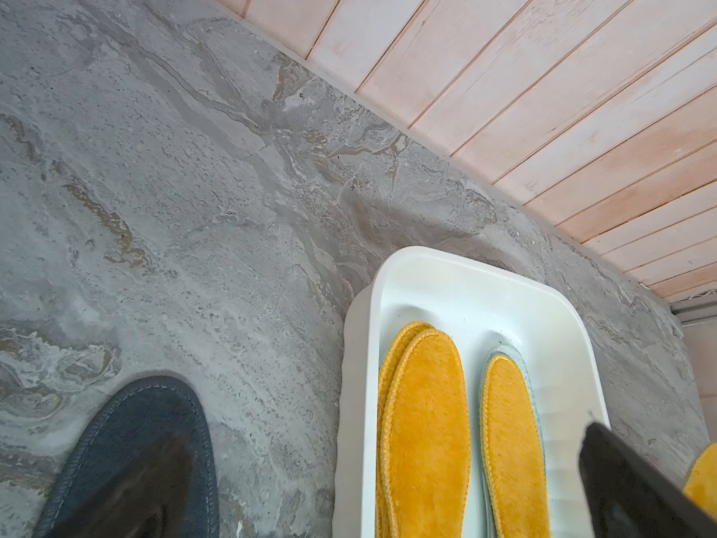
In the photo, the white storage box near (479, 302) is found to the right of the gripper.
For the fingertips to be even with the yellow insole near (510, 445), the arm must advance 154 millimetres.
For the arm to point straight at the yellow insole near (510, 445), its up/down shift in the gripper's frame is 220 millimetres down.
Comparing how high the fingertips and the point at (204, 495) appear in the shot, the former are higher.
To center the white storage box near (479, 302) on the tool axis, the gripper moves 86 millimetres right and 137 millimetres down.
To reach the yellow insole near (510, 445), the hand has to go right.
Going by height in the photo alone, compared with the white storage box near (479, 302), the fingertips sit lower.
